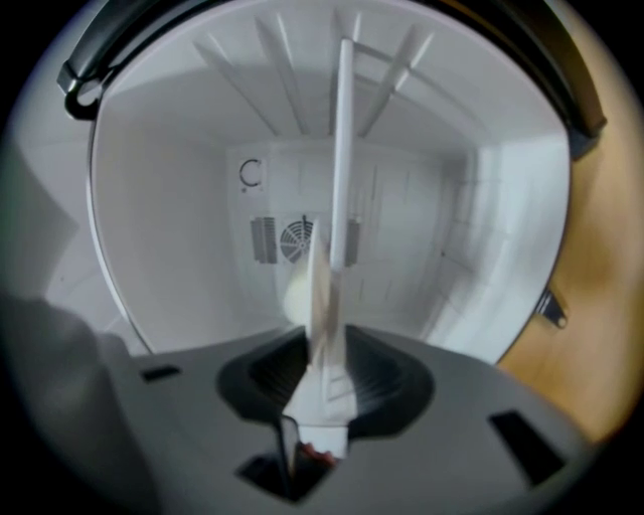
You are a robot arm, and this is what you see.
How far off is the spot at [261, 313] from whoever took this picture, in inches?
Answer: Close to 12.1 in.
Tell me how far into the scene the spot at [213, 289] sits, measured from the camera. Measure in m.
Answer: Somewhere near 0.202 m.
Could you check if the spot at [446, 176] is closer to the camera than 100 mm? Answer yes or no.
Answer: no
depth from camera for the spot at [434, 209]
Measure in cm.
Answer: The spot at [434, 209] sits about 22.5 cm away.
